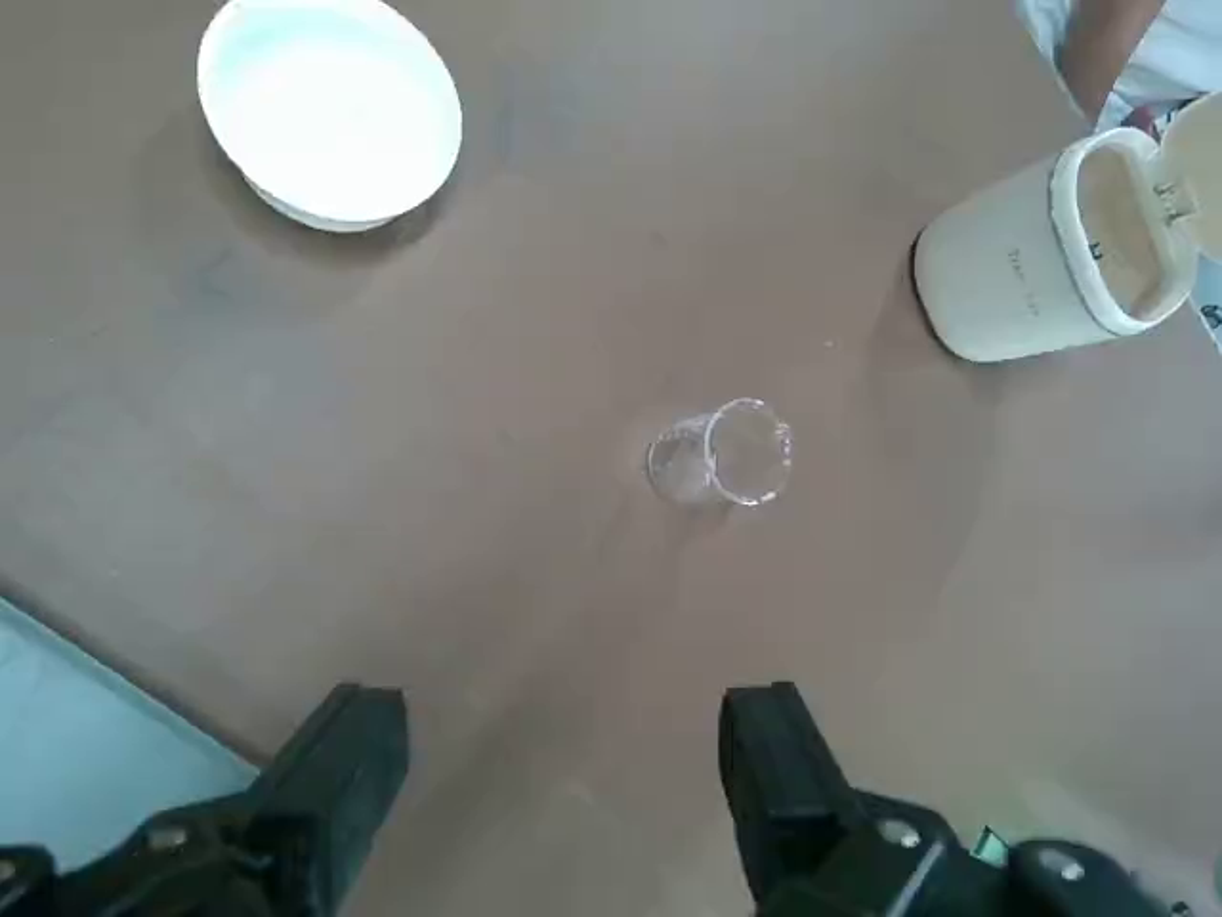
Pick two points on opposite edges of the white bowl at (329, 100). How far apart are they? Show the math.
Real span ≈ 11.8 cm
Edge pixels: (205, 116), (461, 116)
Span in pixels = 461 - 205 = 256 px
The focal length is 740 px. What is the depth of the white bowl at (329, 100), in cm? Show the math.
Depth = focal length × real span / span in pixels = 740 × 11.8 / 256 = 34.1 cm
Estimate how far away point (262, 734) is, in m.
0.35
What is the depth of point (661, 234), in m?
0.48
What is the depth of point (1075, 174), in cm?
45.6
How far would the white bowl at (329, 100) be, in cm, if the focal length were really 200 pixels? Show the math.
Depth = focal length × real span / span in pixels = 200 × 11.8 / 256 = 9.2 cm
